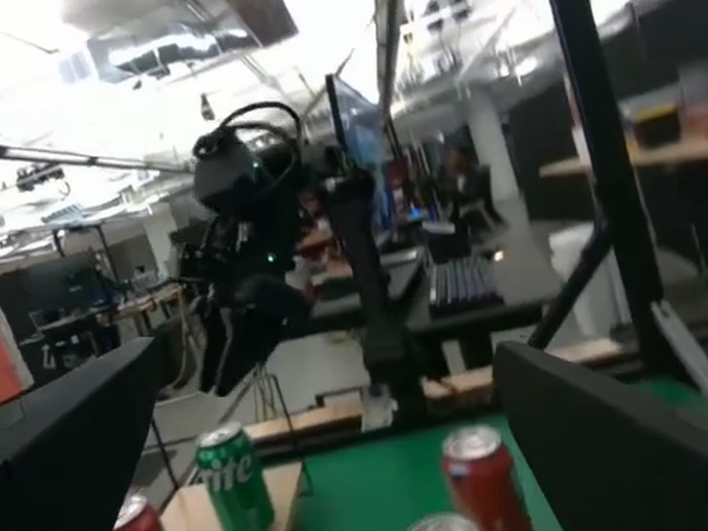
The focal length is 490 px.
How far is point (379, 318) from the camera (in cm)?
75.0
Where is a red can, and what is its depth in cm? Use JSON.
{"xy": [478, 464], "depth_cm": 43.4}
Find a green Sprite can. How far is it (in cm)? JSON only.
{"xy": [230, 471], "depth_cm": 55.9}
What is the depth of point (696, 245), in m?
2.941
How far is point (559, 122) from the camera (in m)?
3.960
